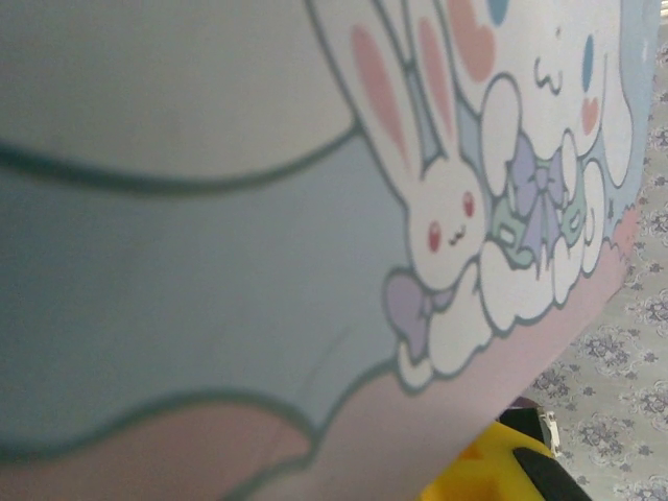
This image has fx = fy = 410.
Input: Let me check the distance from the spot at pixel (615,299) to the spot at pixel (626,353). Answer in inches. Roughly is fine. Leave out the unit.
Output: 3
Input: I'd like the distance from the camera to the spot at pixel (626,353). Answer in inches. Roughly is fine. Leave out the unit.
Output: 21
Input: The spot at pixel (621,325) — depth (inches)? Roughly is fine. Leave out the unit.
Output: 21
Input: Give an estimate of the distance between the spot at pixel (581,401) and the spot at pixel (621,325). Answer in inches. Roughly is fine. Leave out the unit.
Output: 5
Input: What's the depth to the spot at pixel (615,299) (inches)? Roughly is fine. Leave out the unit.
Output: 21
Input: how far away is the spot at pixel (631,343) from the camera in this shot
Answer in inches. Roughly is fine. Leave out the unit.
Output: 21
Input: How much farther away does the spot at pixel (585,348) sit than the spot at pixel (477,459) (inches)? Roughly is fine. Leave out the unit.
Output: 19
